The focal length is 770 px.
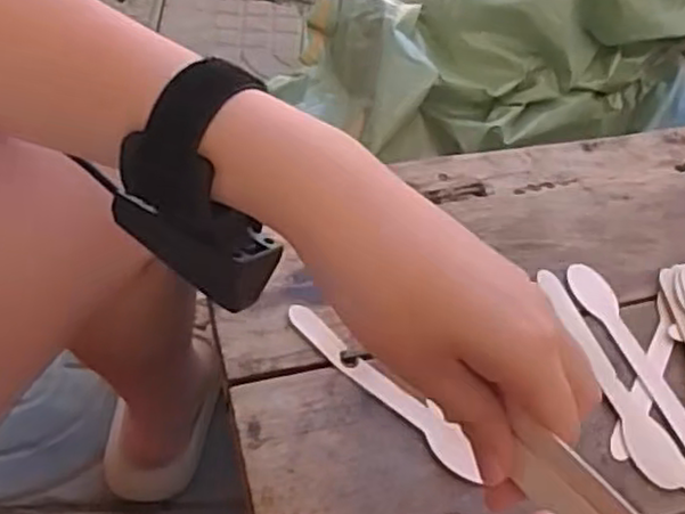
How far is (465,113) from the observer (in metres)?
0.705

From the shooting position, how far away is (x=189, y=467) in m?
0.807

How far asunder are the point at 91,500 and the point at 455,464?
1.677 ft

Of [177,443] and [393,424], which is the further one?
[177,443]

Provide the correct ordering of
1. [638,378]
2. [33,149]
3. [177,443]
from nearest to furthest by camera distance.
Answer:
[33,149], [638,378], [177,443]

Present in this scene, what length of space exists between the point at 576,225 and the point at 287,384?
250mm

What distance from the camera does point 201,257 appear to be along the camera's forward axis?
1.073ft

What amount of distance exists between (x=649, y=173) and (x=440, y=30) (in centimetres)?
23.4

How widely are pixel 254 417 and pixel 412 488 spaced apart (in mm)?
92

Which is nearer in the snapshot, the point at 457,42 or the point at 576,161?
the point at 576,161

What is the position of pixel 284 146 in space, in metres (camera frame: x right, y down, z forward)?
(-0.021, -0.040, 0.276)

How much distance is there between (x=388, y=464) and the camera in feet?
1.355

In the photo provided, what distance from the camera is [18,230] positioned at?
17.02 inches

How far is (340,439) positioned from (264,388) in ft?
0.169

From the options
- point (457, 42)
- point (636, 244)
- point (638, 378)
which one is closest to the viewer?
point (638, 378)

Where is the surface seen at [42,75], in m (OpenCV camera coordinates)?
(-0.116, -0.071, 0.309)

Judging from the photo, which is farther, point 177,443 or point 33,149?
point 177,443

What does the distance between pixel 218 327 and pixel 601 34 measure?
1.593 ft

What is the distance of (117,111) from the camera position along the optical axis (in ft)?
1.034

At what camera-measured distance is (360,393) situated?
439 millimetres

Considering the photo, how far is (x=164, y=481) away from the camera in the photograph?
0.795m

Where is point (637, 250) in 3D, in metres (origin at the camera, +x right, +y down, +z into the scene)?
(0.214, -0.005, 0.540)

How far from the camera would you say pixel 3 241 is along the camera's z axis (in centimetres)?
43.4
